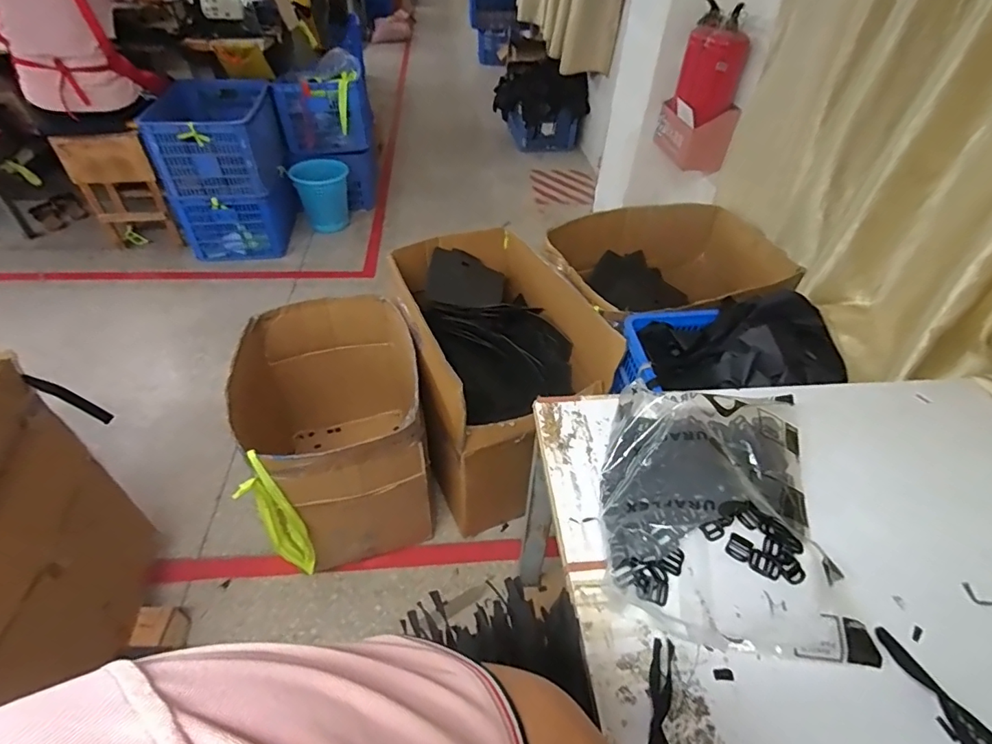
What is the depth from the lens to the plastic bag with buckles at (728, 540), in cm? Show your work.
Opposite edges: (724, 396), (724, 649)
Physical size across the view ~ 31.1 cm
Apparent size = 649 - 396 = 253 px
Focal length ~ 490 px
Depth = focal length * physical size / apparent size = 490 * 31.1 / 253 = 60.2 cm
